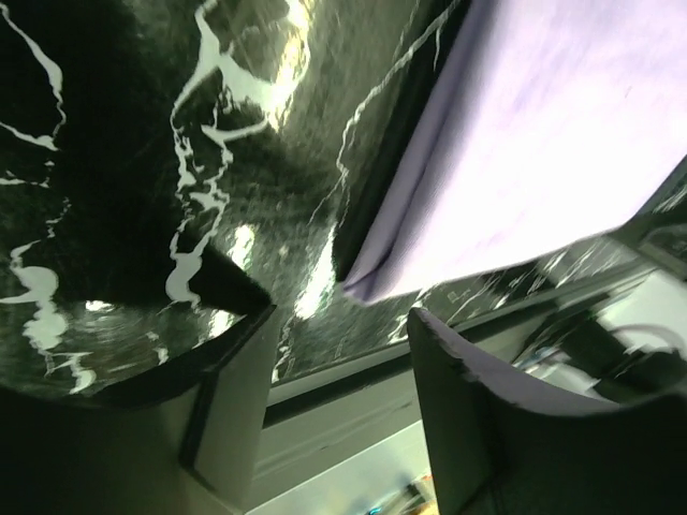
(1) Depth check: is point [258, 116] in front of point [481, 134] from the camera's point of view?
Solution: Yep.
(2) Depth check: is point [167, 240] in front of point [305, 462] from the camera's point of view?
Solution: Yep.
(3) Depth check: is point [559, 471] in front of point [414, 461] from the camera's point of view?
Solution: Yep.
(4) quick q: point [108, 399] under 3 centimeters from the cam?
Solution: Nope.
(5) Distance, point [167, 240] to point [305, 462]?
Solution: ~24.1 centimeters.
